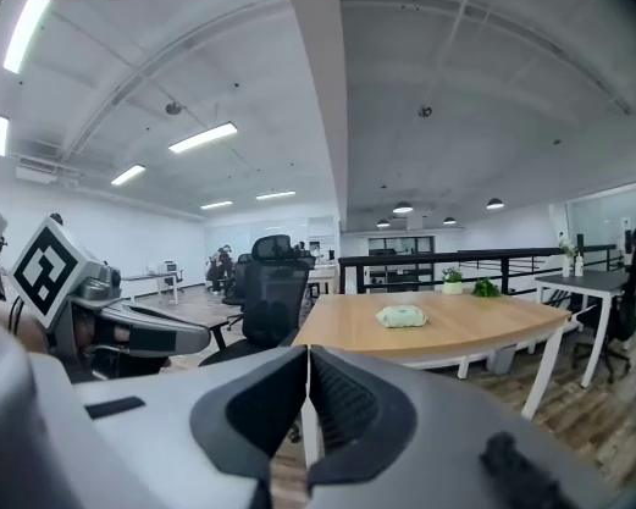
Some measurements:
Operator: i need the depth for the point at (335, 108)
Use centimetres.
Robot: 125 cm
Operator: How far is the point at (275, 304) from me, looking through this camera in centimetres?
Robot: 121 cm
Operator: From where this photo was taken, how far away is the point at (278, 375) in centimetres?
Robot: 8 cm
